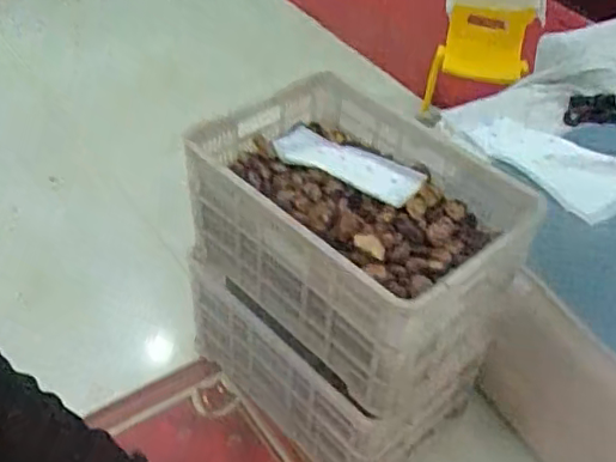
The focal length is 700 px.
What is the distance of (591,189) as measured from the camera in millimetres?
1607

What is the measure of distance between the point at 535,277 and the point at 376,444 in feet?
1.567

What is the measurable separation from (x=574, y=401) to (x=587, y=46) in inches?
40.45

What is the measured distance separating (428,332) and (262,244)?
0.364 m

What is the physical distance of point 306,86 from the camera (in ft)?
5.270

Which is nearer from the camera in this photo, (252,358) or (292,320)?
(292,320)

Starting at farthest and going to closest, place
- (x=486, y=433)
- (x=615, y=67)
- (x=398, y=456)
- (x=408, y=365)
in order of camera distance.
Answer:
(x=615, y=67) > (x=486, y=433) > (x=398, y=456) > (x=408, y=365)

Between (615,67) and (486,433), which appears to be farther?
(615,67)

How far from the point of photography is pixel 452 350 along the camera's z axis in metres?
1.324

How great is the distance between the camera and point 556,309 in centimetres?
140.1

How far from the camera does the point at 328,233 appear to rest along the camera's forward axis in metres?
1.341

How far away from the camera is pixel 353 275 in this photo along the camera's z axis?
3.636 ft

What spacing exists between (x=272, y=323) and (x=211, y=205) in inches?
10.38

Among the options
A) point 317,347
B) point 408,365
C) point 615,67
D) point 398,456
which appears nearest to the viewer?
point 408,365

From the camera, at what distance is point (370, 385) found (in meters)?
1.211

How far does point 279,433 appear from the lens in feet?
4.948

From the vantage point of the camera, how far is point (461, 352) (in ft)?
4.373

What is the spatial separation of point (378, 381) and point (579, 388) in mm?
482

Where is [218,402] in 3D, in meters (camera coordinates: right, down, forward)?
(-0.206, 0.395, 1.612)

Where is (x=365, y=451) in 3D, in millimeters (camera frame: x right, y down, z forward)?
(107, 412, 1299)

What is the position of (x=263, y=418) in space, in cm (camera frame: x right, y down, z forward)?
(-9.7, 41.1, 153.5)

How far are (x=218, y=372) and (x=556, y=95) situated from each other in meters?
1.242

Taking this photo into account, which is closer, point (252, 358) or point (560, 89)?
point (252, 358)
